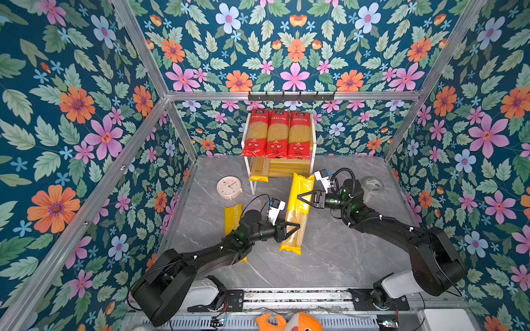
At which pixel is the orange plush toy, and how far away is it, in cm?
(299, 321), 64.5 cm
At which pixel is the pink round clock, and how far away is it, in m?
(229, 187), 1.058 m
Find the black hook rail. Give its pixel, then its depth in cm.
(266, 97), 93.6 cm
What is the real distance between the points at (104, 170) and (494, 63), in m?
1.292
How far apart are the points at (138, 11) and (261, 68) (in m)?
0.464
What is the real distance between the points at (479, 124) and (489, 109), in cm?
5.4
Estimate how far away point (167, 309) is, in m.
0.432
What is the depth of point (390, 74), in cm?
88.9
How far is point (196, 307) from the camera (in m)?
0.747
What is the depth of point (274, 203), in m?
0.721
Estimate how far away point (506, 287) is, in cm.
61.7
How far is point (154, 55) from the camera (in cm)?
82.7
